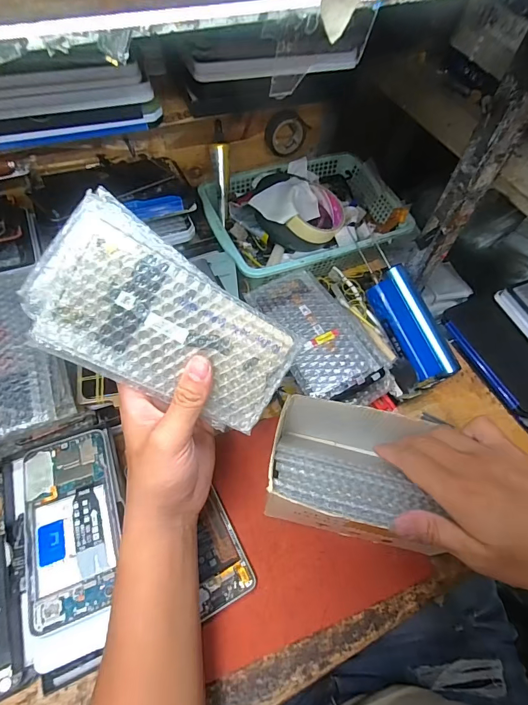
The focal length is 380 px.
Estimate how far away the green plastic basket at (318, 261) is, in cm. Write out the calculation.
Opposite edges: (215, 239), (396, 196)
Physical size ≈ 27.0 cm
Apparent size = √((396 − 215)² + (239 − 196)²) = 186 px
Depth = focal length × physical size / apparent size = 380 × 27.0 / 186 = 55.2 cm
